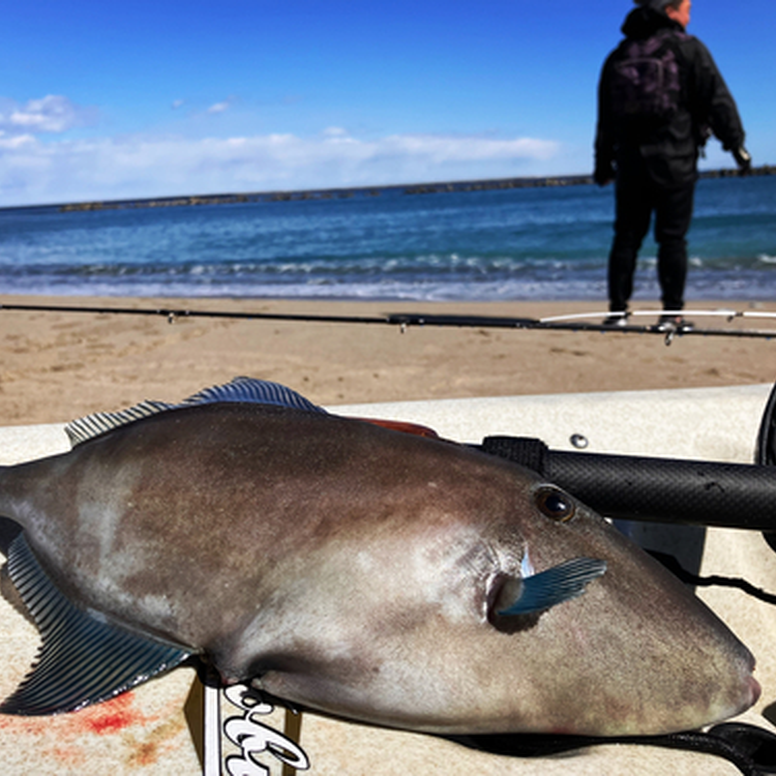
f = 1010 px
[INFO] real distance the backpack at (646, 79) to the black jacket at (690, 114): 1.0 ft
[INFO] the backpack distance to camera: 15.9 ft
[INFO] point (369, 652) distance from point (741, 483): 2.5 ft
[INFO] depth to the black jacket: 16.3 ft
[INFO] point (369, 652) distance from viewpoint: 4.4 ft
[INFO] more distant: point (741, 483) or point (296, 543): point (741, 483)
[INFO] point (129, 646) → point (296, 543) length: 1.0 ft
